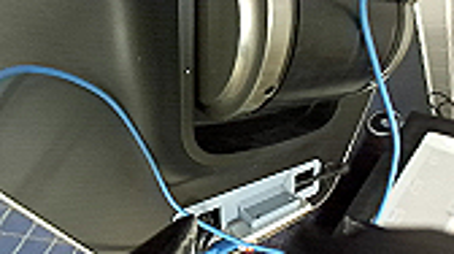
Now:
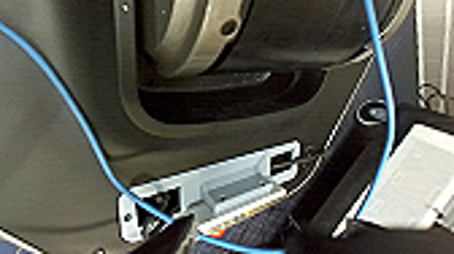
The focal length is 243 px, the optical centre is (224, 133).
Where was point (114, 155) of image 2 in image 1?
[171, 182]
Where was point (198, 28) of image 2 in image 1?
[249, 89]
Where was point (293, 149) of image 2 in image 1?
[313, 167]
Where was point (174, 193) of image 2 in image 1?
[214, 212]
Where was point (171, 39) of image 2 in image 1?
[227, 95]
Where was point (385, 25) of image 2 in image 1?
[388, 63]
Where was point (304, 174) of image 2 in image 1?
[325, 188]
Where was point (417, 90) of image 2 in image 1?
[428, 99]
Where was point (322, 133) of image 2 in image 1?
[339, 151]
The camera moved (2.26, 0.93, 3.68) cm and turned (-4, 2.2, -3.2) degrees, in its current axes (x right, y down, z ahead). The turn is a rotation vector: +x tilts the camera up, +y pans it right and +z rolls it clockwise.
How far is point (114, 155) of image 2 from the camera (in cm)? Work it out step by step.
Same point in image 1: (171, 182)
Lens distortion: small
Corrected for the turn = (171, 182) rotated by (4, -2.2, 3.2) degrees = (160, 162)
Parallax in x = 160 − 114 = 46 px
Pixels from centre = 160 − 224 = -64 px
Depth = (focal length × move right − pixels from centre × move ahead) ÷ parallax = (243 × 2.26 − (-64) × 3.68) ÷ 46 = (549.18 − (-235.52)) ÷ 46 = 784.7 ÷ 46 = 17.1 cm
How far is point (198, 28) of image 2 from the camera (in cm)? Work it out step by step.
Same point in image 1: (249, 89)
Lens distortion: small
Corrected for the turn = (249, 89) rotated by (4, -2.2, 3.2) degrees = (243, 73)
Parallax in x = 243 − 198 = 45 px
Pixels from centre = 243 − 224 = 19 px
Depth = (focal length × move right − pixels from centre × move ahead) ÷ parallax = (243 × 2.26 − 19 × 3.68) ÷ 45 = (549.18 − 69.92) ÷ 45 = 479.26 ÷ 45 = 10.7 cm
